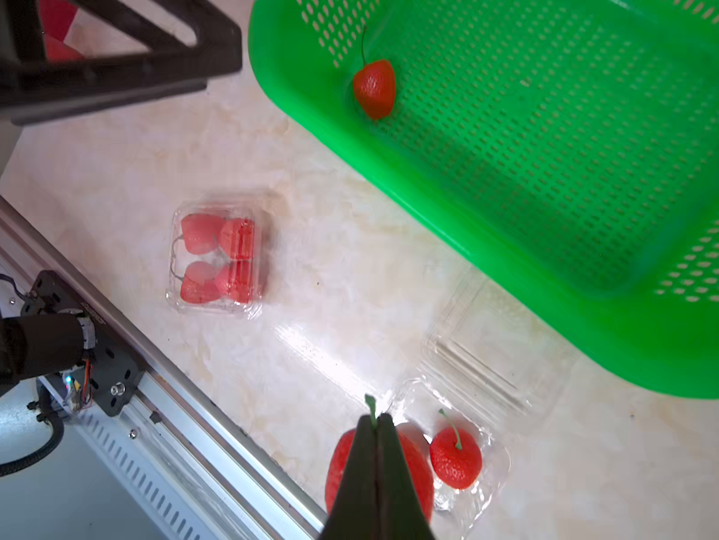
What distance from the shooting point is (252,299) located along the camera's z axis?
317 millimetres

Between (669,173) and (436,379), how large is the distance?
242 millimetres

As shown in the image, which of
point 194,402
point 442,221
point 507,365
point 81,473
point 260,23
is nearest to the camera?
point 442,221

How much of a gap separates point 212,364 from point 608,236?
392 millimetres

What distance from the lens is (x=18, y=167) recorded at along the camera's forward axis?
1.501ft

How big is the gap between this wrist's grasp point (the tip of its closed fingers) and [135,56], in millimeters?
137

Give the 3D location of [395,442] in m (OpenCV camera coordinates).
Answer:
(0.010, 0.044, 0.083)

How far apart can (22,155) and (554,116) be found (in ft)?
2.283

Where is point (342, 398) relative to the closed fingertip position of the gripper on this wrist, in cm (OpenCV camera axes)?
(-2.0, 6.5, 19.7)

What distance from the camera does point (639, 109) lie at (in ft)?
0.776

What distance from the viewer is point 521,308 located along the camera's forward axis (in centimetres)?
25.6

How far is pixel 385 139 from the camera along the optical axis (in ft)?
0.962

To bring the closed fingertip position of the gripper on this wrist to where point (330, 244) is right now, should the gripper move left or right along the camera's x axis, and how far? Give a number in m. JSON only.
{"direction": "left", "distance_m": 0.033}

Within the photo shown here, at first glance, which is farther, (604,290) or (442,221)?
(604,290)

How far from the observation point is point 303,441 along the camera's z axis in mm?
301

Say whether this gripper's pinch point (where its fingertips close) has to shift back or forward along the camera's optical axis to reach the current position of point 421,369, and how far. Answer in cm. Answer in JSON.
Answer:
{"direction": "forward", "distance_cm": 17.9}

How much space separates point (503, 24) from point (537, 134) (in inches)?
4.13

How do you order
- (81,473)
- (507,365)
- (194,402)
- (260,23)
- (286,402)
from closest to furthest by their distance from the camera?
(260,23) < (507,365) < (286,402) < (194,402) < (81,473)

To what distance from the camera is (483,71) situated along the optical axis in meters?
0.273

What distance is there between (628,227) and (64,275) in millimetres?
623

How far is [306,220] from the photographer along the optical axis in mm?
318

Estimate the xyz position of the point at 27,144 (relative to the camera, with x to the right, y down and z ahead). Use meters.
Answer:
(-0.488, -0.172, 0.456)

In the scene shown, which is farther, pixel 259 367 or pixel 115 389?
pixel 115 389

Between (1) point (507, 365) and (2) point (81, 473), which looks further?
(2) point (81, 473)

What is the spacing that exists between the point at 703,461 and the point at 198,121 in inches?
21.96

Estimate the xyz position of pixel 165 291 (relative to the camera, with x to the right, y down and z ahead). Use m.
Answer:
(-0.227, 0.023, 0.363)

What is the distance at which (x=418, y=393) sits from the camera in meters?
0.274
